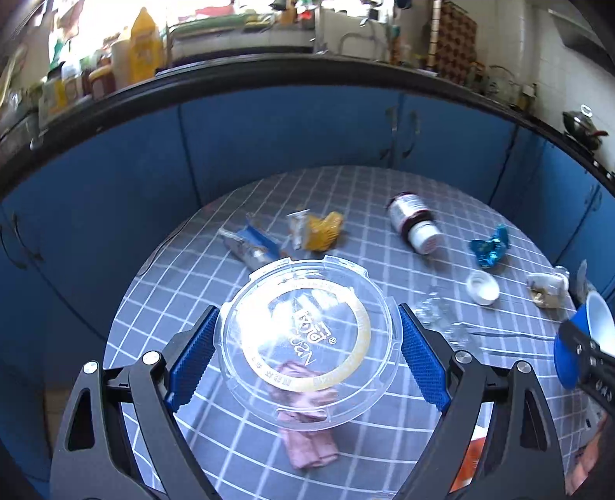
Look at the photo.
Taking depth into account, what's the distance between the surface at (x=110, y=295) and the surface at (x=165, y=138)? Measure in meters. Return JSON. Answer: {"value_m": 0.323}
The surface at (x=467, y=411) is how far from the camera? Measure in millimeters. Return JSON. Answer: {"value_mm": 43}
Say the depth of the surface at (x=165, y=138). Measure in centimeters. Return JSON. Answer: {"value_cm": 25.0}
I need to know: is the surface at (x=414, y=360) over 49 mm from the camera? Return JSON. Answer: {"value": true}
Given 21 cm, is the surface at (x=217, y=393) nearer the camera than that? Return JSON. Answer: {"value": true}
